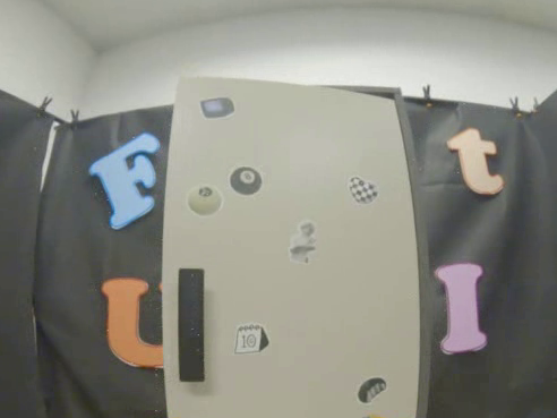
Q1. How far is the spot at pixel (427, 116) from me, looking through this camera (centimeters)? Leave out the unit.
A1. 127

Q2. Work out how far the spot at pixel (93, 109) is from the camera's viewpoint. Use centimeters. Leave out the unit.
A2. 178

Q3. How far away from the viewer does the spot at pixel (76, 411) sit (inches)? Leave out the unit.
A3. 37

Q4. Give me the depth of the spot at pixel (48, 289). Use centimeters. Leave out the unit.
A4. 108

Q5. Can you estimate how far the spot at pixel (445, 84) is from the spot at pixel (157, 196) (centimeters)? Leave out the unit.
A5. 133

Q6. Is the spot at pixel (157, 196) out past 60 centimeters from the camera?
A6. Yep.

